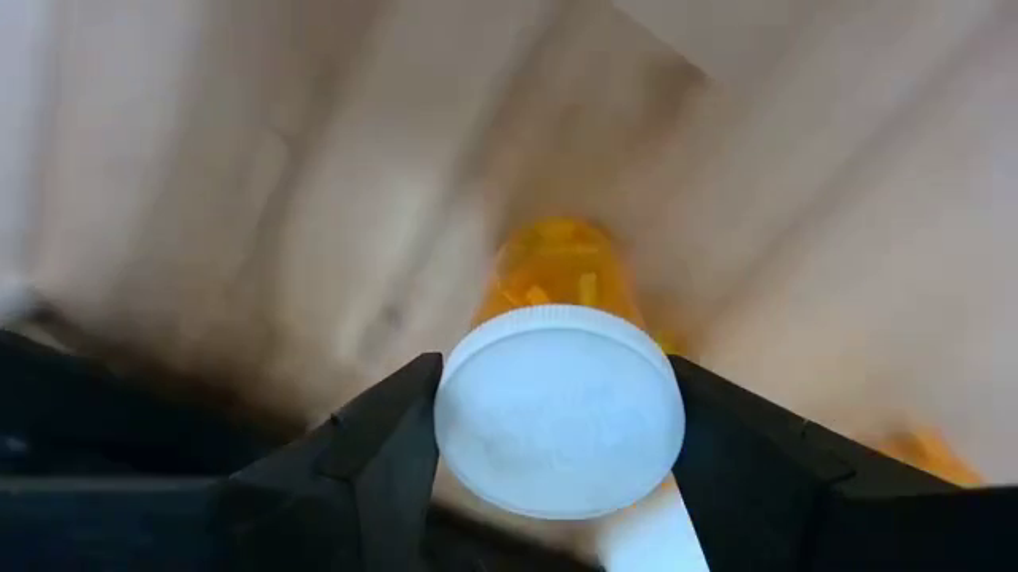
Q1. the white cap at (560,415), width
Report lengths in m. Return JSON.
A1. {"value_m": 0.043}

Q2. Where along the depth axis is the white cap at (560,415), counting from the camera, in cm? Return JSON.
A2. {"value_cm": 8.9}

